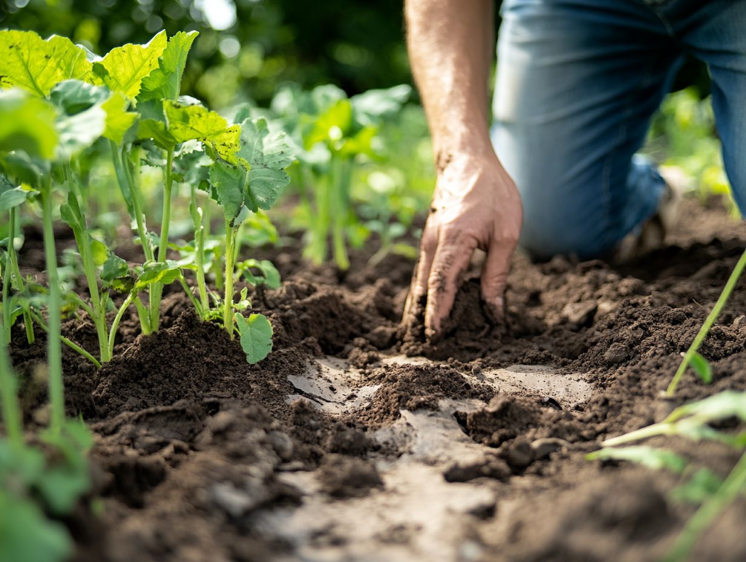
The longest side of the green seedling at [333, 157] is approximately 21 cm.
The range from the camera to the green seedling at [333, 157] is 125 cm.
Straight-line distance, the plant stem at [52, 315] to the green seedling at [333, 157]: 61 cm.
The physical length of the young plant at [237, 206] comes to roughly 20 cm.
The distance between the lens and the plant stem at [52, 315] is 69 cm.
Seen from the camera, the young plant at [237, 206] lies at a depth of 86 cm.
